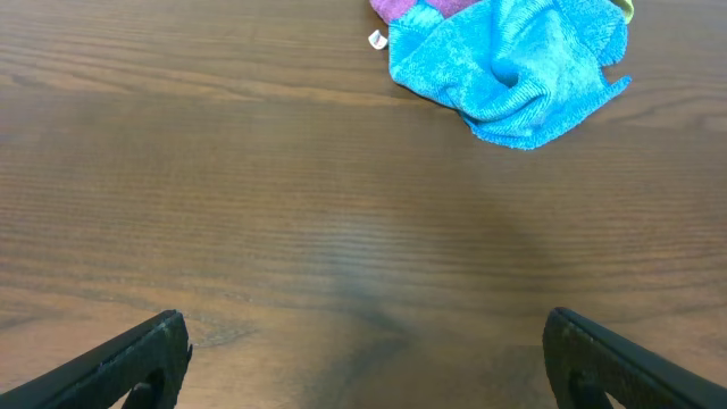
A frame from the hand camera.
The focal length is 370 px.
Between the small white care label and the cloth at (x=506, y=60), which lies closer to the gripper fingers? Answer in a sentence. In the comparison of the small white care label and the cloth at (x=506, y=60), the gripper's nearest is the cloth.
